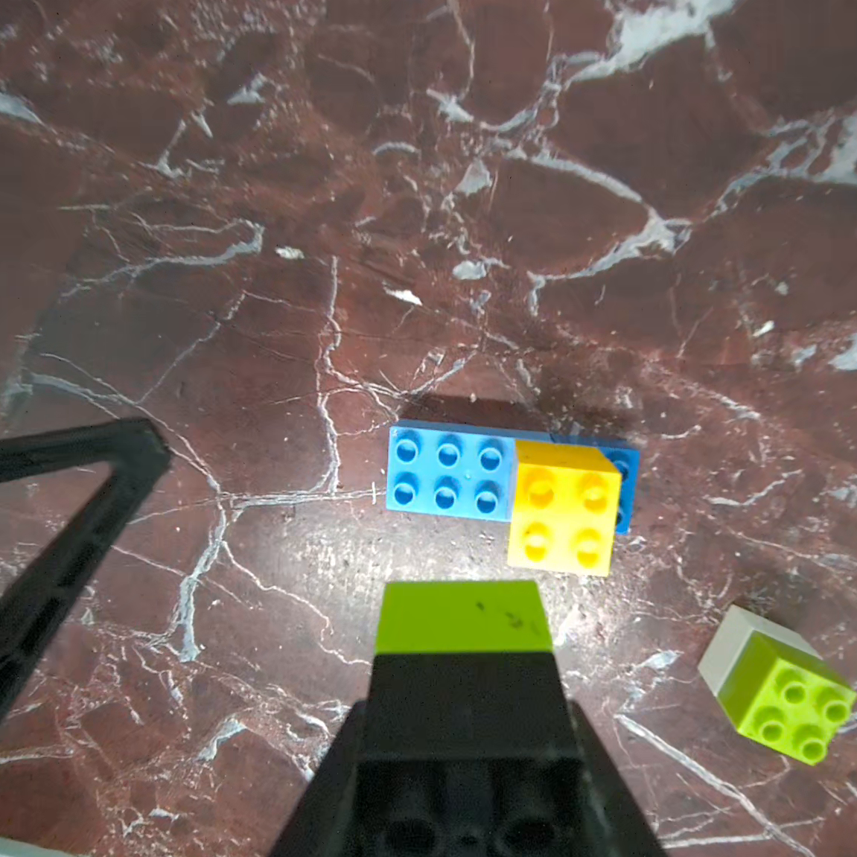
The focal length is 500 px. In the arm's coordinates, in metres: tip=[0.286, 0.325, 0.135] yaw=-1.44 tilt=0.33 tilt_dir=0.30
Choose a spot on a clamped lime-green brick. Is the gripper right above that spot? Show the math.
Clamped lime-green brick: at (464, 619)
Spot straight below the gripper: (467, 725)
Offset right in the picture ≈ 0.000 m
Offset up in the picture ≈ 0.019 m
Picture right, in the arm's axes = (cos(yaw), sin(yaw)) = (cos(-1.44), sin(-1.44)) = (0.130, -0.991)
Picture up, in the arm's axes = (-sin(yaw), cos(yaw)) = (0.991, 0.130)
Move = offset right × picture right + offset up × picture up = 0.000 × (0.130, -0.991) + 0.019 × (0.991, 0.130) = (0.019, 0.002) m
Target = tip + move = (0.286, 0.325) + (0.019, 0.002) = (0.305, 0.327) m
Distance to move = √(0.019² + 0.002²) = 0.019 m
Lined up (within 0.02 m)? 0.019 < 0.02, so yes
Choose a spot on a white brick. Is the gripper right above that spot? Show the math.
White brick: at (723, 653)
Spot straight below the gripper: (467, 725)
Offset right in the picture ≈ 0.102 m
Offset up in the picture ≈ -0.049 m (measured parallel to the ground, though from here the point appears above the landing spot)
Picture right, in the arm's axes = (cos(yaw), sin(yaw)) = (cos(-1.44), sin(-1.44)) = (0.130, -0.991)
Picture up, in the arm's axes = (-sin(yaw), cos(yaw)) = (0.991, 0.130)
Move = offset right × picture right + offset up × picture up = 0.102 × (0.130, -0.991) + (-0.049) × (0.991, 0.130) = (-0.035, -0.107) m
Target = tip + move = (0.286, 0.325) + (-0.035, -0.107) = (0.251, 0.218) m
Distance to move = √((-0.035)² + (-0.107)²) = 0.113 m
Lined up (within 0.02 m)? 0.113 ≥ 0.02, so no
